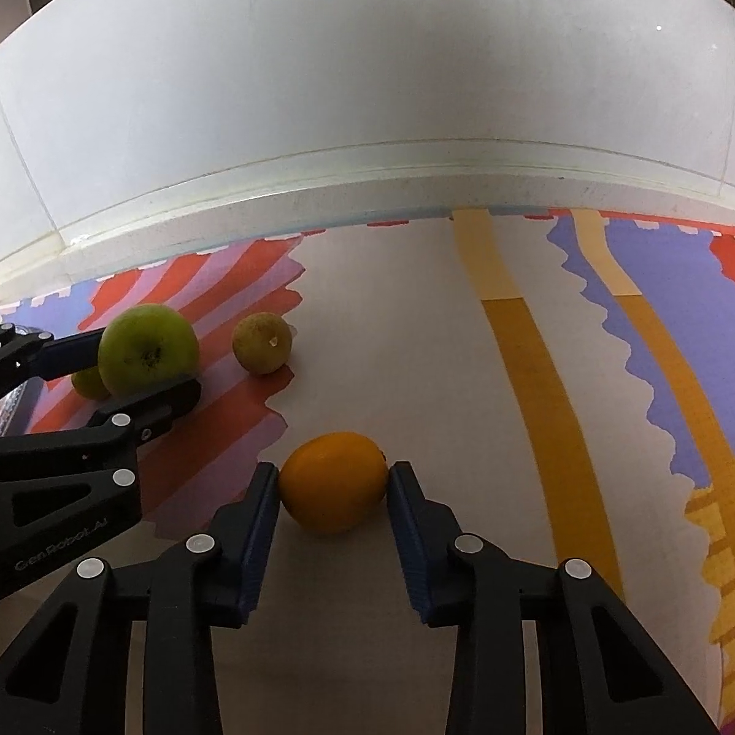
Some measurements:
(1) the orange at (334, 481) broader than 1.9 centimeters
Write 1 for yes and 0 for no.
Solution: 1
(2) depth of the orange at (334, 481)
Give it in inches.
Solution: roughly 4.1 inches
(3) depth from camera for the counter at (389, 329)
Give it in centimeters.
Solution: roughly 18.1 centimeters
